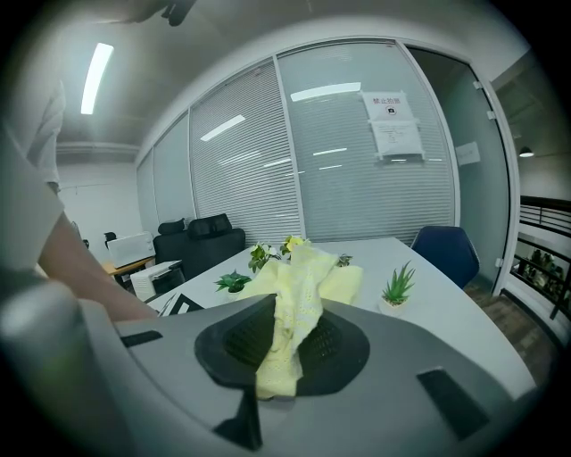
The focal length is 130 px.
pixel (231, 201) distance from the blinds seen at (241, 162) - 0.335 metres.
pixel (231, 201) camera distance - 1.091 metres.
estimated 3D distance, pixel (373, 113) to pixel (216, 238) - 1.415 metres.
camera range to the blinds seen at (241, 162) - 0.995 metres.
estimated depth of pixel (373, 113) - 0.611 metres.
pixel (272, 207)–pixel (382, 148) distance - 0.832 metres.
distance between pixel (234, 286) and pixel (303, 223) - 0.640 metres.
